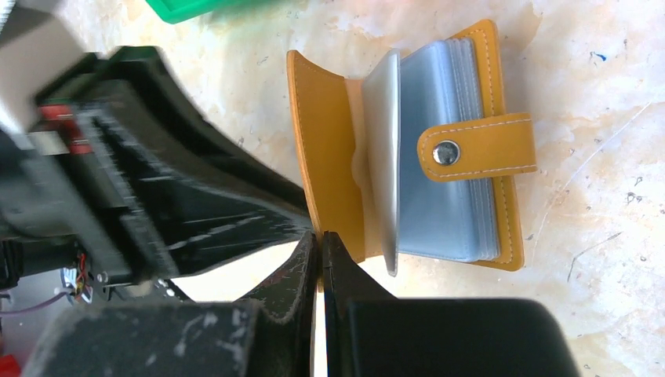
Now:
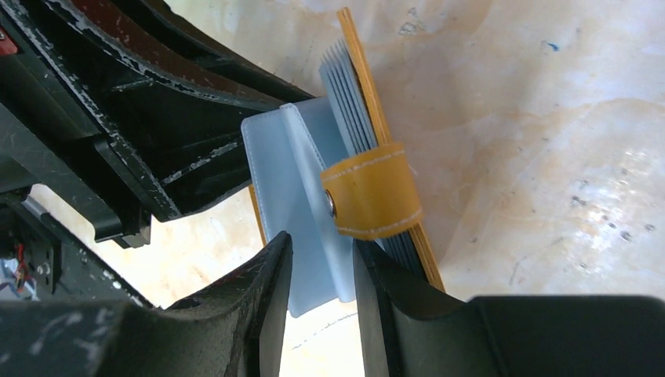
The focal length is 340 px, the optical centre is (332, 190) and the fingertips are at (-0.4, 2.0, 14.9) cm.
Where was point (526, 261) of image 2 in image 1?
[582, 257]
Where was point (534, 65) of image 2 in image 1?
[583, 74]
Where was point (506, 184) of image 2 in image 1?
[560, 182]
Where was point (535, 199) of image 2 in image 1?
[590, 196]
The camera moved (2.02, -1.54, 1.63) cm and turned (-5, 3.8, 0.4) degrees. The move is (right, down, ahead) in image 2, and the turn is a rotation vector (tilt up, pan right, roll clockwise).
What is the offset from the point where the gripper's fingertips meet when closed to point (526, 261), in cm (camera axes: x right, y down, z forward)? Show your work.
Match in image 1: (582, 257)
Lens distortion: small
With the camera's turn undone = (582, 257) rotated by (5, -3.8, -0.4) degrees = (546, 223)
Parallax in y = 223 - 261 = -38 px
Pixels from centre = 223 - 190 = 33 px
Depth = (focal length * move down - pixels from centre * move ahead) / parallax = (340 * (-1.54) - 33 * 1.63) / (-38) = (-523.6 - 53.79) / (-38) = -577.39 / (-38) = 15.2 cm
Right of the camera = (x - centre x) * depth / focal length = (526 - 332) * 15.2 / 340 = 8.7 cm
Down from the camera = (y - centre y) * depth / focal length = (261 - 190) * 15.2 / 340 = 3.2 cm
From the fingertips = (right, down, depth) - fingertips = (8.7, 3.2, 15.2) - (-0.4, 2.0, 14.9) = (9.1, 1.2, 0.3) cm
If I closed now, would that point be between the fingertips? no
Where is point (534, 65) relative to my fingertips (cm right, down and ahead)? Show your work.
Match in image 1: (583, 74)
Lens distortion: small, but the point shifts too little to triangulate reliably
Estimated depth ≈ 13.3 cm
Right of the camera = (x - centre x) * depth / focal length = (534 - 332) * 13.3 / 340 = 7.9 cm
Down from the camera = (y - centre y) * depth / focal length = (65 - 190) * 13.3 / 340 = -4.9 cm
From the fingertips = (right, down, depth) - fingertips = (7.9, -4.9, 13.3) - (-0.4, 2.0, 14.9) = (8.3, -6.9, -1.6) cm
If I closed now, would that point be between the fingertips? no
